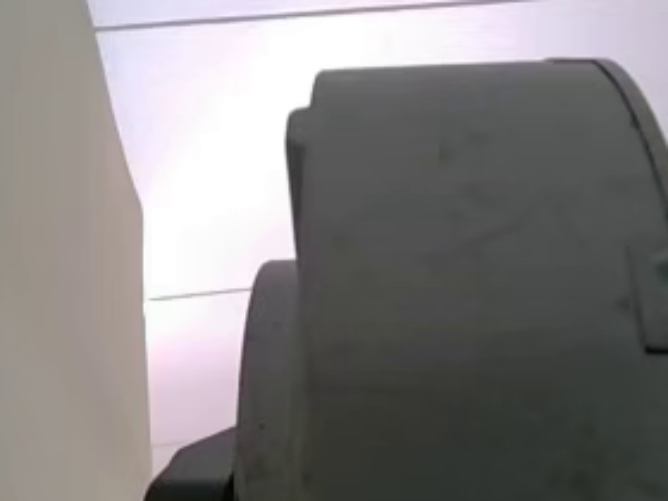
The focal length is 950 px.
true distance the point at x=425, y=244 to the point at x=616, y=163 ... 1.9 cm.
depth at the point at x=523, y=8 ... 80.5 cm.
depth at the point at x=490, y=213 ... 7.9 cm.
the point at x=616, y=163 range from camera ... 8.2 cm.
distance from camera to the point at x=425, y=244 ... 7.7 cm.
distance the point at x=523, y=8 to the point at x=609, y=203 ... 76.4 cm.
